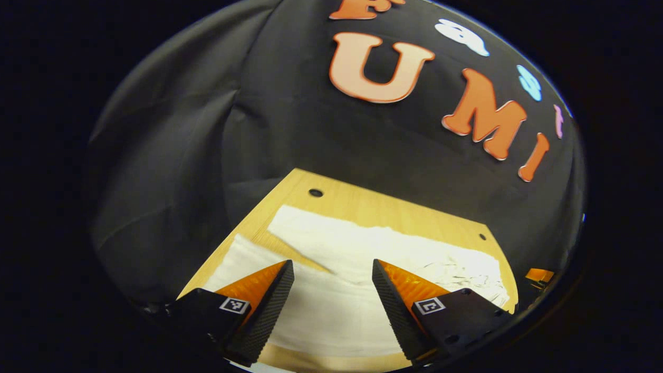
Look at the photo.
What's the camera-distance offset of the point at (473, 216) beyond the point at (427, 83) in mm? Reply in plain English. The offset in depth of the point at (473, 216) relative to the point at (427, 83) is 264 millimetres.
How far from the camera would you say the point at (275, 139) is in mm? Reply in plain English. The camera sees the point at (275, 139) at a depth of 641 millimetres.
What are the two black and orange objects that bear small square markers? Gripper fingers
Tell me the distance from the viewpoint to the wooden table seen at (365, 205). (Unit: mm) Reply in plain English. Measured from the camera, the wooden table seen at (365, 205) is 633 millimetres away.
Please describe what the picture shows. A fisheye view shows two gripper fingers in front of a light wooden surface partly covered with white material, with a dark cloth backdrop bearing colored letters behind it.
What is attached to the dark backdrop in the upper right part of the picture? Colorful letters
